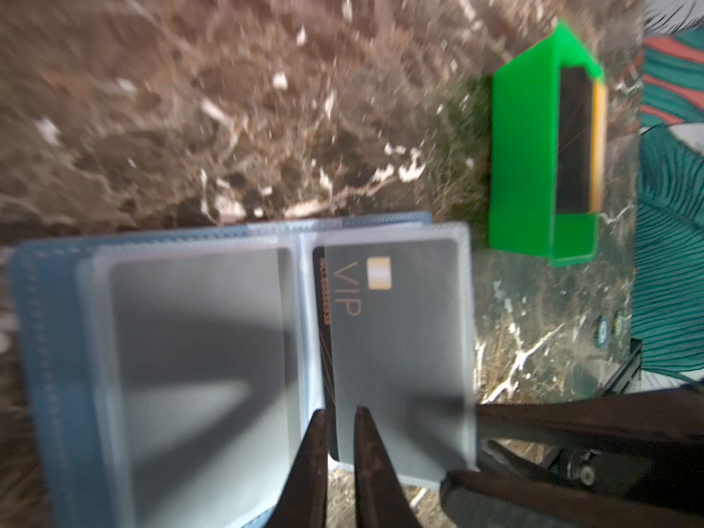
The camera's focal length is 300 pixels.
**Question:** Kindly provide the distance between point (x=528, y=427) and the VIP card at (x=400, y=329). Answer in meters.
**Answer:** 0.051

**Question:** Let me know how far beyond the card holder at (x=61, y=365) point (x=528, y=427) sits along the viewing direction. Answer in meters.
**Answer:** 0.032

**Question:** Is point (x=562, y=367) nearer to the point the photo was taken from than the VIP card at (x=400, y=329)?
**Answer:** no

**Question:** Work out how far point (x=265, y=416) is from the camera's viewpoint. Answer in meters.
**Answer:** 0.110

**Question:** How far from the camera would you say point (x=498, y=509) is? Answer in meters.
**Answer:** 0.088

**Question:** Give me the depth of point (x=659, y=140). Answer in meters.
**Answer:** 0.532

